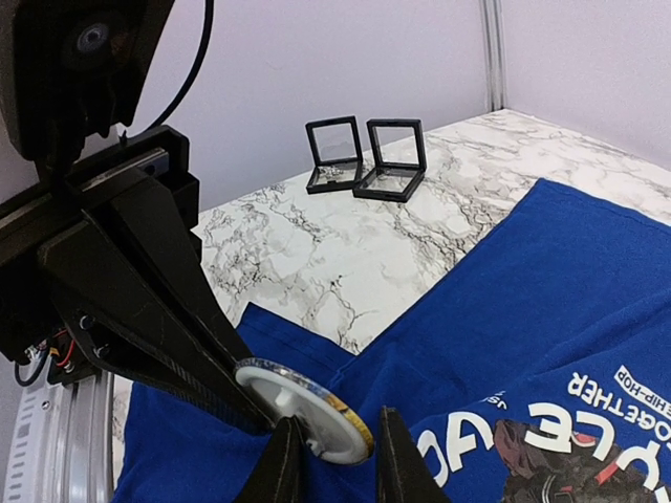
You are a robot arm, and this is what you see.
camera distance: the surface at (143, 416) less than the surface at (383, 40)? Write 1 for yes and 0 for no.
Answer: 1
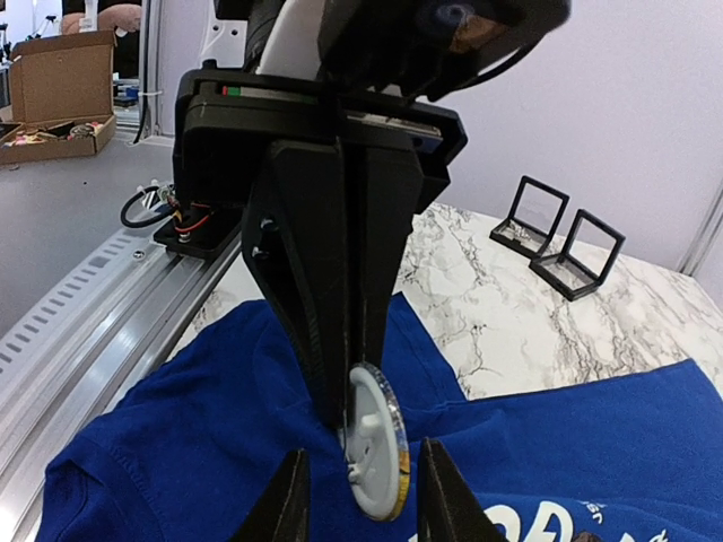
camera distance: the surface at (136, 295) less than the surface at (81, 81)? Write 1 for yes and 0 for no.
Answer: 1
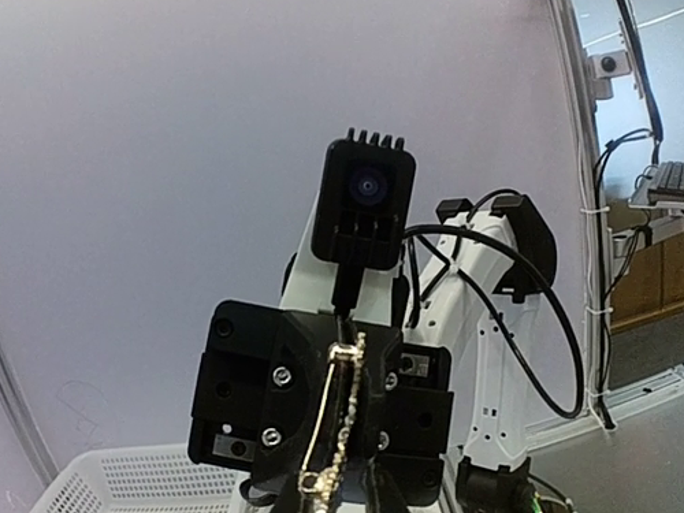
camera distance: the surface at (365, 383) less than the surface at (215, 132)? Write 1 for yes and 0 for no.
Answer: 1
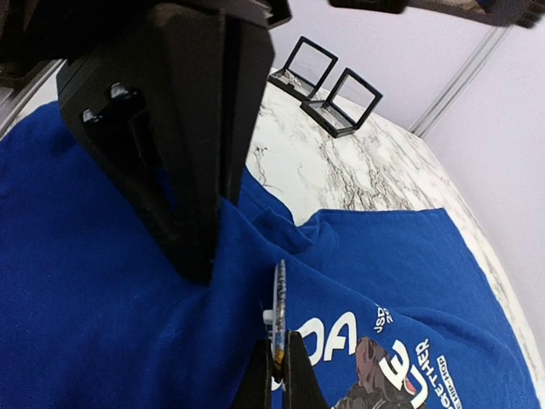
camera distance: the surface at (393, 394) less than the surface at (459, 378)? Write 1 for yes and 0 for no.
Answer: 1
